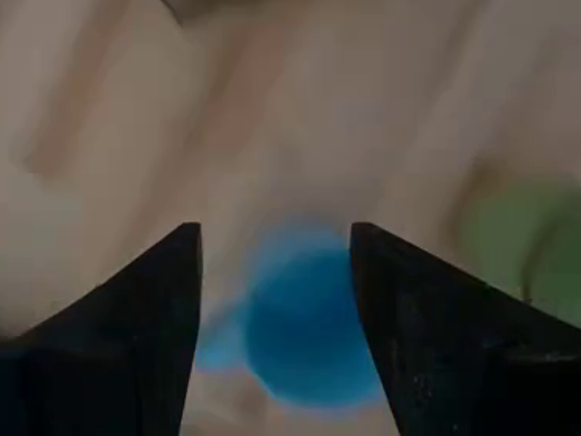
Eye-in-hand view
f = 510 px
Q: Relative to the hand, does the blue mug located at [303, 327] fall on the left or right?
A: It's right for the blue mug located at [303, 327].
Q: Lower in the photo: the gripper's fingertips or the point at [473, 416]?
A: In the photo, the point at [473, 416] appears lower than the gripper's fingertips.
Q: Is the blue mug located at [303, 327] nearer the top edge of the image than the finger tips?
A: No.
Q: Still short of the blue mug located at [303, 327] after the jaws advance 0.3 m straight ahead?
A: no
